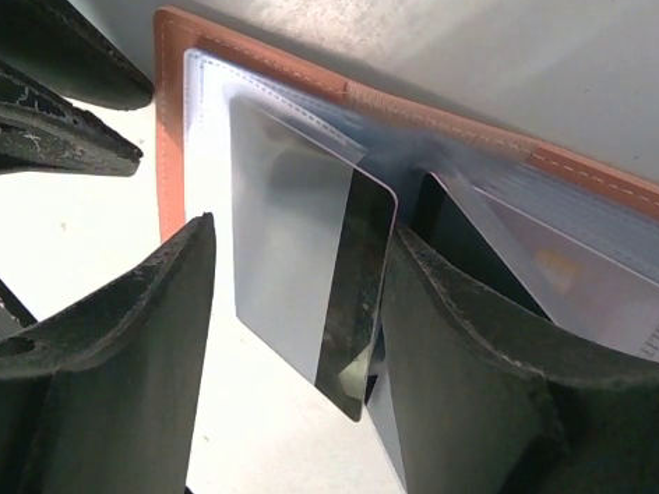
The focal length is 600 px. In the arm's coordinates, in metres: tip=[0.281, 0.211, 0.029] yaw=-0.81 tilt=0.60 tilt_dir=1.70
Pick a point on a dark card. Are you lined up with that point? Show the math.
Dark card: at (458, 244)
Where the gripper would land, going straight down: (310, 212)
Error right in the image ≈ 0.038 m
Error up in the image ≈ 0.005 m (measured parallel to the ground, though from here the point appears below the landing spot)
Image right, in the arm's axes = (cos(yaw), sin(yaw)) = (cos(-0.81), sin(-0.81)) = (0.689, -0.724)
Image up, in the arm's axes = (-sin(yaw), cos(yaw)) = (0.724, 0.689)
Move = error right × image right + error up × image up = 0.038 × (0.689, -0.724) + 0.005 × (0.724, 0.689) = (0.030, -0.024) m
Target = tip + move = (0.281, 0.211) + (0.030, -0.024) = (0.311, 0.187) m
Length of the move = √(0.030² + (-0.024)²) = 0.038 m
Lined up (within 0.02 m)? 0.038 ≥ 0.02, so no
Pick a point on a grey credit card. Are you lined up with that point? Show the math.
Grey credit card: at (284, 196)
Where the gripper would land, going straight down: (310, 212)
Error right in the image ≈ -0.009 m
Error up in the image ≈ 0.000 m
Image right, in the arm's axes = (cos(yaw), sin(yaw)) = (cos(-0.81), sin(-0.81)) = (0.689, -0.724)
Image up, in the arm's axes = (-sin(yaw), cos(yaw)) = (0.724, 0.689)
Move = error right × image right + error up × image up = -0.009 × (0.689, -0.724) + 0.000 × (0.724, 0.689) = (-0.006, 0.007) m
Target = tip + move = (0.281, 0.211) + (-0.006, 0.007) = (0.275, 0.218) m
Length of the move = √((-0.006)² + 0.007²) = 0.009 m
Lined up (within 0.02 m)? 0.009 < 0.02, so yes
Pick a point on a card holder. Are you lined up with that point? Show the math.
Card holder: at (612, 191)
Where the gripper would land, going straight down: (310, 212)
Error right in the image ≈ 0.065 m
Error up in the image ≈ 0.023 m
Image right, in the arm's axes = (cos(yaw), sin(yaw)) = (cos(-0.81), sin(-0.81)) = (0.689, -0.724)
Image up, in the arm's axes = (-sin(yaw), cos(yaw)) = (0.724, 0.689)
Move = error right × image right + error up × image up = 0.065 × (0.689, -0.724) + 0.023 × (0.724, 0.689) = (0.061, -0.031) m
Target = tip + move = (0.281, 0.211) + (0.061, -0.031) = (0.342, 0.180) m
Length of the move = √(0.061² + (-0.031)²) = 0.068 m
Lined up (within 0.02 m)? 0.068 ≥ 0.02, so no
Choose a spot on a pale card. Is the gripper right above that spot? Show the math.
Pale card: at (598, 293)
Where the gripper would land, going straight down: (310, 212)
Error right in the image ≈ 0.069 m
Error up in the image ≈ -0.005 m
Image right, in the arm's axes = (cos(yaw), sin(yaw)) = (cos(-0.81), sin(-0.81)) = (0.689, -0.724)
Image up, in the arm's axes = (-sin(yaw), cos(yaw)) = (0.724, 0.689)
Move = error right × image right + error up × image up = 0.069 × (0.689, -0.724) + (-0.005) × (0.724, 0.689) = (0.044, -0.053) m
Target = tip + move = (0.281, 0.211) + (0.044, -0.053) = (0.325, 0.158) m
Length of the move = √(0.044² + (-0.053)²) = 0.069 m
Lined up (within 0.02 m)? 0.069 ≥ 0.02, so no
